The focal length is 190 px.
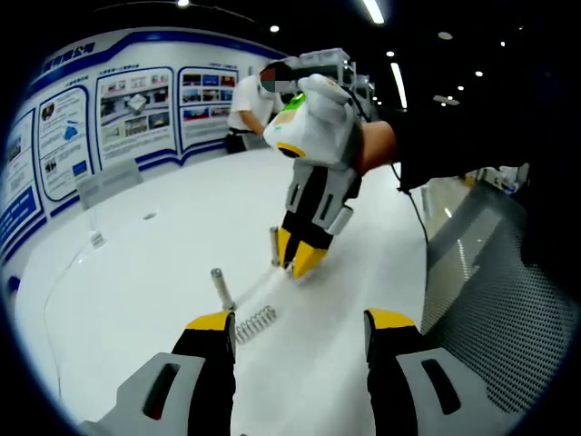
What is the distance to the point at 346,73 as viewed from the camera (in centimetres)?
192.3

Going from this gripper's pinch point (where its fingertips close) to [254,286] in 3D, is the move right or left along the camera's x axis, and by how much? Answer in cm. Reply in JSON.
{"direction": "left", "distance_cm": 5.5}

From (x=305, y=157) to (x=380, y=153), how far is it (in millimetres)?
82

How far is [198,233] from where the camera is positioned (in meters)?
0.340

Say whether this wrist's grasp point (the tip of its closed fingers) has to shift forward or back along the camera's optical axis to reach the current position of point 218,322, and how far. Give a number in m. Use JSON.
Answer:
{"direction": "back", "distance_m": 0.031}

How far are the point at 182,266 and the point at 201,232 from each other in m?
0.099

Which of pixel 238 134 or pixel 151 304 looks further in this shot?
pixel 238 134

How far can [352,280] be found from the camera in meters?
0.238

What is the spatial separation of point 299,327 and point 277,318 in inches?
1.04

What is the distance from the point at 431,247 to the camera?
0.290m

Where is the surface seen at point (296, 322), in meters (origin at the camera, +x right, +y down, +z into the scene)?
(0.001, 0.105, 0.186)

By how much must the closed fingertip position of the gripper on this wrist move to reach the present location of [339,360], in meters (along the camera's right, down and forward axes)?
(0.037, 0.070, 0.028)

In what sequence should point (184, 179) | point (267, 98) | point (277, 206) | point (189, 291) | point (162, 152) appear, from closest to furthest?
1. point (189, 291)
2. point (277, 206)
3. point (184, 179)
4. point (267, 98)
5. point (162, 152)

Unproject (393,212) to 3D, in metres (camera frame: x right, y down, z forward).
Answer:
(0.234, -0.026, 0.416)

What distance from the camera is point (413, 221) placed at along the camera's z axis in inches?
14.82

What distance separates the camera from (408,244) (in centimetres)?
30.0

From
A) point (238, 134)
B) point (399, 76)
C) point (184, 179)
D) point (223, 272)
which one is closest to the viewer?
point (223, 272)

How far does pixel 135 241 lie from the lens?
12.21 inches

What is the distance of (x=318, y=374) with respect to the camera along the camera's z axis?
132 mm

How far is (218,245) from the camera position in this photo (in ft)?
1.008

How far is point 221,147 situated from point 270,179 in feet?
7.322

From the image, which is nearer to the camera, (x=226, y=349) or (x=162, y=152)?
(x=226, y=349)

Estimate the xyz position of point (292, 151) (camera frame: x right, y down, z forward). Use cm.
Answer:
(-0.2, -6.1, 15.7)

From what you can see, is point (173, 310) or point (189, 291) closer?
point (173, 310)

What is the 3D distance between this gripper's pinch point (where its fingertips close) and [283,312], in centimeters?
9.3

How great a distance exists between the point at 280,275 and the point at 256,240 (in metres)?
0.097

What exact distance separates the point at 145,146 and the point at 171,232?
6.565ft
